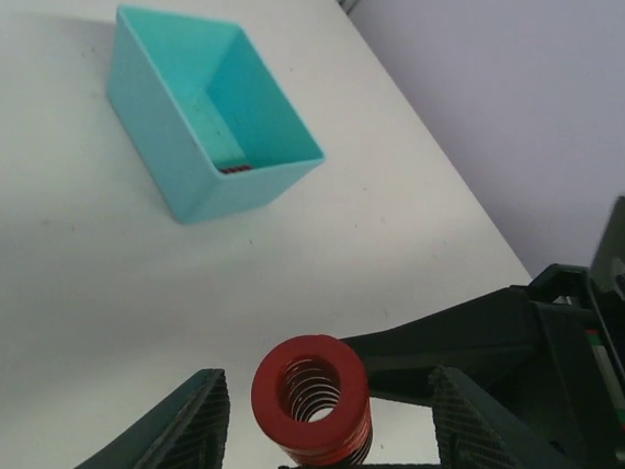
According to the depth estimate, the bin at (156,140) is 29.5 centimeters from the camera.
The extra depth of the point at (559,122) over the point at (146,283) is 31.6 centimeters.
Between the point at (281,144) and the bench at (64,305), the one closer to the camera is the bench at (64,305).
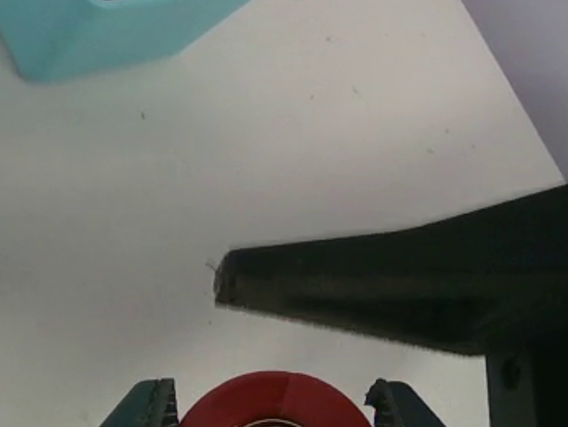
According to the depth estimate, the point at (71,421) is 23.5 centimeters from the camera.
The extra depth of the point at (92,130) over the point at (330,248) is 17.3 centimeters.
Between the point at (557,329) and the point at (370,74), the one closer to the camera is the point at (557,329).
